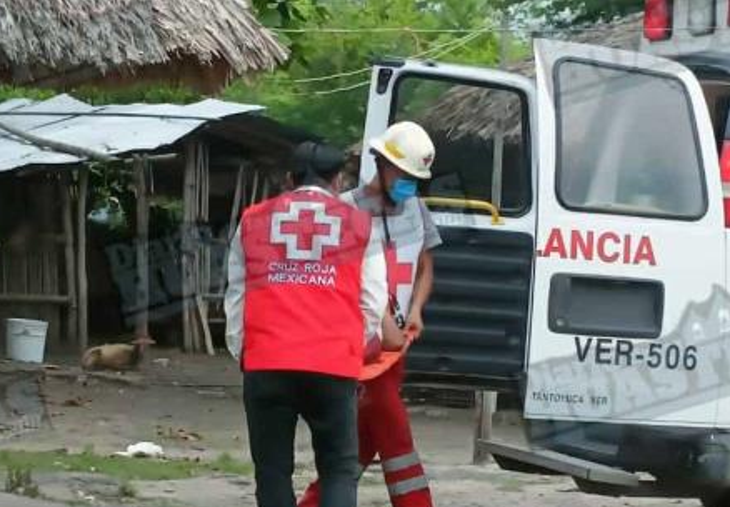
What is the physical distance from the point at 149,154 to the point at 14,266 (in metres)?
2.27

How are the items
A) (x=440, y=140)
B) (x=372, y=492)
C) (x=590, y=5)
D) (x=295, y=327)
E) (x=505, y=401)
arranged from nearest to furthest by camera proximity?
(x=295, y=327) → (x=372, y=492) → (x=505, y=401) → (x=440, y=140) → (x=590, y=5)

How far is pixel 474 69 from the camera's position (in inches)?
346

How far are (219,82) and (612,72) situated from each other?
2.14m

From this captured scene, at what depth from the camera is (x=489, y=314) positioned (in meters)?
8.76

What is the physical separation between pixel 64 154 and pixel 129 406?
4.31m

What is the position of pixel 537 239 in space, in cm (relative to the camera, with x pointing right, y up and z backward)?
(72, 6, -851)

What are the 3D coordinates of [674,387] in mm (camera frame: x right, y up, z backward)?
(1294, -561, -8476)

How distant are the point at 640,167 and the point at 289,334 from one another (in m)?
1.88

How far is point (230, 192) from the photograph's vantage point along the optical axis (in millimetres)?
24237

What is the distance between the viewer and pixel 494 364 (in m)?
8.76

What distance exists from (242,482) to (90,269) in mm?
13024

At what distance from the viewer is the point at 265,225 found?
7.76m

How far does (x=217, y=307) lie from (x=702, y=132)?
15595 millimetres

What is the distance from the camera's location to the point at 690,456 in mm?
8437

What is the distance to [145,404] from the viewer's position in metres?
17.8

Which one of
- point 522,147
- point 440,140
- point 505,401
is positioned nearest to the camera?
point 522,147

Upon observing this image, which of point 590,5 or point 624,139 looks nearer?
point 624,139

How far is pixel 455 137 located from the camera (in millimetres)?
16842

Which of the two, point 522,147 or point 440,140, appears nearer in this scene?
point 522,147

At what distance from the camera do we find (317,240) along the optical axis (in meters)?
7.72

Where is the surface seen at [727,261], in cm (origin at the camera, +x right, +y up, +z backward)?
(151, -3, -846)
